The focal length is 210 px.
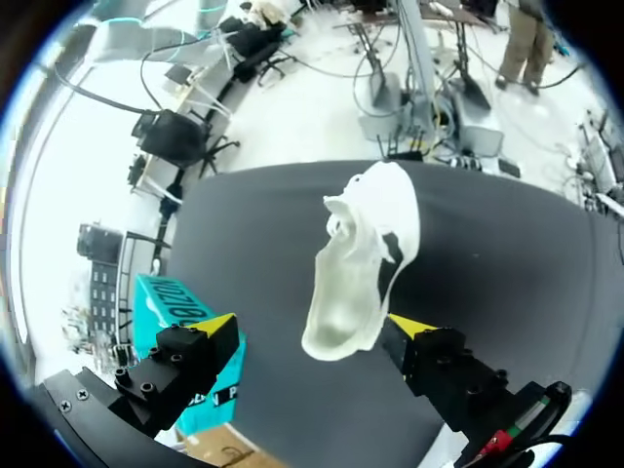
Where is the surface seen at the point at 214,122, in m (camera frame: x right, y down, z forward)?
(-1.543, -1.821, 2.537)

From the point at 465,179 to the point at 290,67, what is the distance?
2.886 metres

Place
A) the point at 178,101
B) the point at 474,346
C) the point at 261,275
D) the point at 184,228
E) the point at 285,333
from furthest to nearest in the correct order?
the point at 178,101 > the point at 184,228 > the point at 261,275 > the point at 285,333 > the point at 474,346

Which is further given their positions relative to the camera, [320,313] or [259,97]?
[259,97]

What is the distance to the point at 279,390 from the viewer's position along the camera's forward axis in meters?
0.325

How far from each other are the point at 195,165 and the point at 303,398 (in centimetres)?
285.9

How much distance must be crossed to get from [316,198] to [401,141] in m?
0.889

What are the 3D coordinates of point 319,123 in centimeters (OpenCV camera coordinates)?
(4.4, -94.7, 148.2)

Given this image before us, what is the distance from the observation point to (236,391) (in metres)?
0.367

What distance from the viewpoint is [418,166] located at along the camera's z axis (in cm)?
30.2

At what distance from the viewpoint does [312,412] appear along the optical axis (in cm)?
28.2

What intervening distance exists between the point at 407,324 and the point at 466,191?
11.13 inches

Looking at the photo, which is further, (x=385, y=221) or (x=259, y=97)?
(x=259, y=97)

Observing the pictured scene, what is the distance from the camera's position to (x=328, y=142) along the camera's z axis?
4.552 feet

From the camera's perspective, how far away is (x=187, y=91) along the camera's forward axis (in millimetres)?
1786

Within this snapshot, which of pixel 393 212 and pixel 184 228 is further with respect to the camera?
pixel 184 228

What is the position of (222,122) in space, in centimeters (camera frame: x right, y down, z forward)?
(-129.3, -167.4, 237.7)

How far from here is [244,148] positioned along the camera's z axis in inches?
74.62

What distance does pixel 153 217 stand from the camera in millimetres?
2214

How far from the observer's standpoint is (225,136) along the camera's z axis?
7.041 ft

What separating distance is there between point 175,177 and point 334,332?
3.090 meters

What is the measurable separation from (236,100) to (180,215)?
2730 mm

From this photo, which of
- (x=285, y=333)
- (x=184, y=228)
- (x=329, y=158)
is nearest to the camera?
(x=285, y=333)
